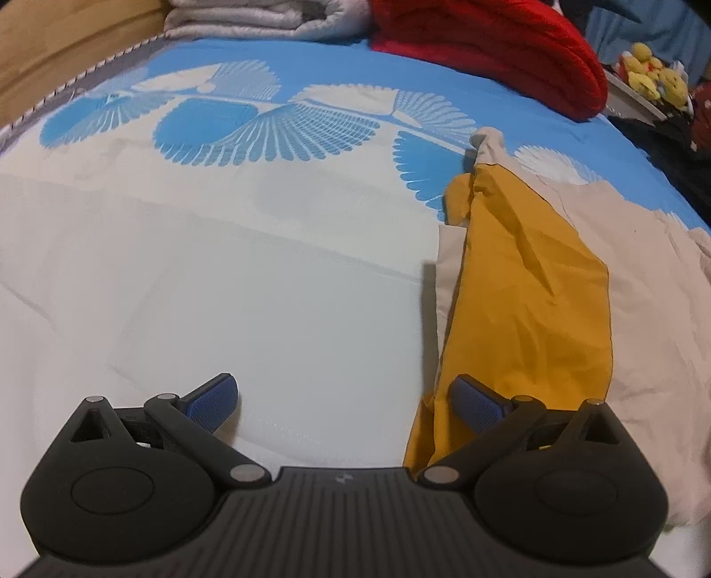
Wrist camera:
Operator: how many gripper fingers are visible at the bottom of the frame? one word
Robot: Two
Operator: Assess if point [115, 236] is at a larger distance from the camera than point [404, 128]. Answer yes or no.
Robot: no
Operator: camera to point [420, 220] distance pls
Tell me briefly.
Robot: Point [420, 220] lies at roughly 263 mm from the camera.
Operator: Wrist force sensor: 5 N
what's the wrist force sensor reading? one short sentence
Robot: The wrist force sensor reads 5 N.
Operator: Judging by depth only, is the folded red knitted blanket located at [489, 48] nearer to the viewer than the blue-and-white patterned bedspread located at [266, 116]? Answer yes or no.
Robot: no
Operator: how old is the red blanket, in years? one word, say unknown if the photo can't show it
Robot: Unknown
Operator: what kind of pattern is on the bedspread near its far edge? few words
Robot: Fan-like petal shapes
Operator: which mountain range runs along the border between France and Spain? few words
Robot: The Pyrenees
